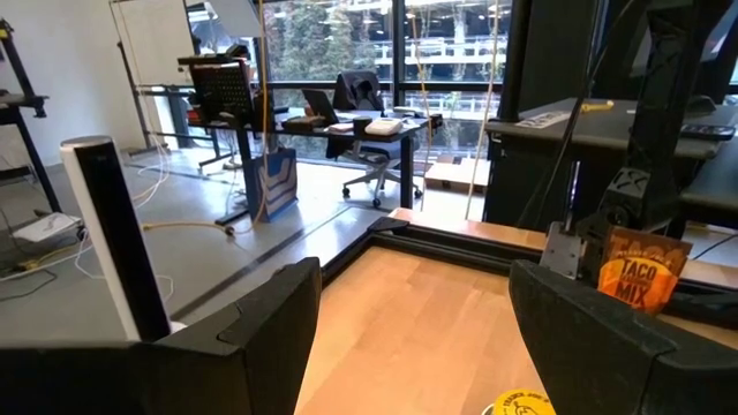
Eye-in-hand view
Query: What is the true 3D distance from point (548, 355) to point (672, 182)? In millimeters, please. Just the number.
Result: 497
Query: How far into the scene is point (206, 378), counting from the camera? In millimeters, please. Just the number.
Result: 50
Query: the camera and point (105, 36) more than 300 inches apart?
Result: no
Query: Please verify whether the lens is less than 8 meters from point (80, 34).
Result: yes
